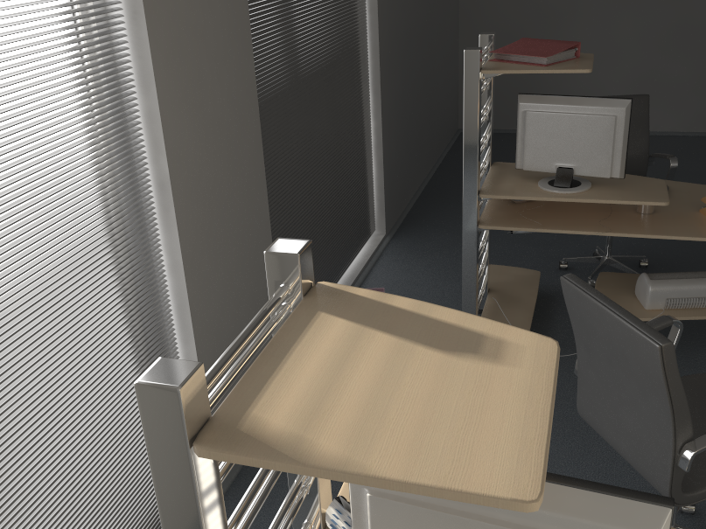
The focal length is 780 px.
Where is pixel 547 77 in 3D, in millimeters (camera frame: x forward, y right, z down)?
(7850, 1932, -1866)

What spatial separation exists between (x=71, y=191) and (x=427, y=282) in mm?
3029

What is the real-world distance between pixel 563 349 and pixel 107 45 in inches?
110

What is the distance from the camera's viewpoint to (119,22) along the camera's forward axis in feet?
7.87

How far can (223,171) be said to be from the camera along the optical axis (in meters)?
3.03

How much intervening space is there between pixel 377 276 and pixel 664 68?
13.8 ft

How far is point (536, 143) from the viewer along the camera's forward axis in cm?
378

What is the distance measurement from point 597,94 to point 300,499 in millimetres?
6986

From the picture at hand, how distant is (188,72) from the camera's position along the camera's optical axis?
2707 mm

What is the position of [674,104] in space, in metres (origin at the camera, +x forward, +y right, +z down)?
(7.63, 3.08, -1.54)

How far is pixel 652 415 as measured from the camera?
2309 millimetres

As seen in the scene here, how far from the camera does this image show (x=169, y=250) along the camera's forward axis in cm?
276

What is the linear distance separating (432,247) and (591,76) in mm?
3349

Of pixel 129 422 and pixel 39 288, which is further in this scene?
pixel 129 422

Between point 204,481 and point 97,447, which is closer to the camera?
point 204,481

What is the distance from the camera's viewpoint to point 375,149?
5365mm

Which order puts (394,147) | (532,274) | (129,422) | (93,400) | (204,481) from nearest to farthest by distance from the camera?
(204,481)
(93,400)
(129,422)
(532,274)
(394,147)

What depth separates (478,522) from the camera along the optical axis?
1.24 m

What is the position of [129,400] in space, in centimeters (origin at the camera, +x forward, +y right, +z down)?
(261, -76, 47)

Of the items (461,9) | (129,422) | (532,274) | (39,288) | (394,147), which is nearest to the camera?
(39,288)

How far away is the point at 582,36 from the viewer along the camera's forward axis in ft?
25.0

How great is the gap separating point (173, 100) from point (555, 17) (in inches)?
232
